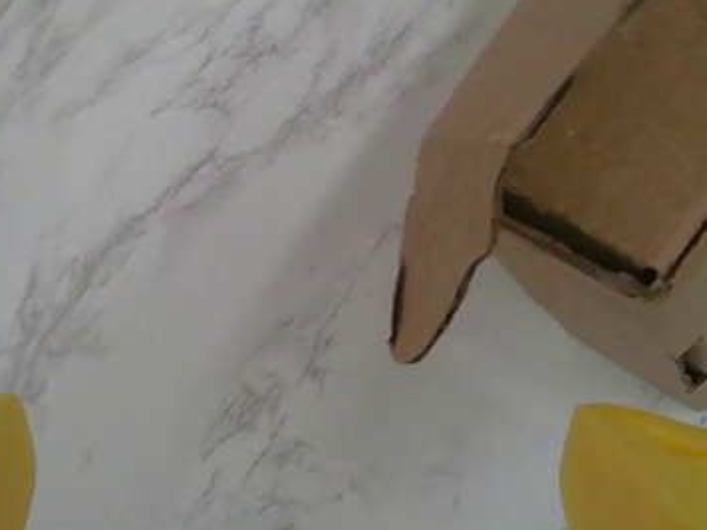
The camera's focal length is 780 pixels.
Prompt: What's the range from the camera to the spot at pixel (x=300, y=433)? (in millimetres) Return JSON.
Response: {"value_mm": 324}

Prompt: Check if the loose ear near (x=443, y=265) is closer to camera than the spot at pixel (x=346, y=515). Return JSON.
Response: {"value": true}

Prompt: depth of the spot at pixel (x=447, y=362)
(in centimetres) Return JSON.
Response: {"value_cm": 30.6}

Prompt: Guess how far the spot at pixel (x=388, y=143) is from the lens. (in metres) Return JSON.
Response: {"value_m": 0.343}

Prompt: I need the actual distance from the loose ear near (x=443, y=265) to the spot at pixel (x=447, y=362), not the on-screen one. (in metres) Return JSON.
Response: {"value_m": 0.183}

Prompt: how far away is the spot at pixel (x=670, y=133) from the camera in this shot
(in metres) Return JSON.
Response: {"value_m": 0.133}

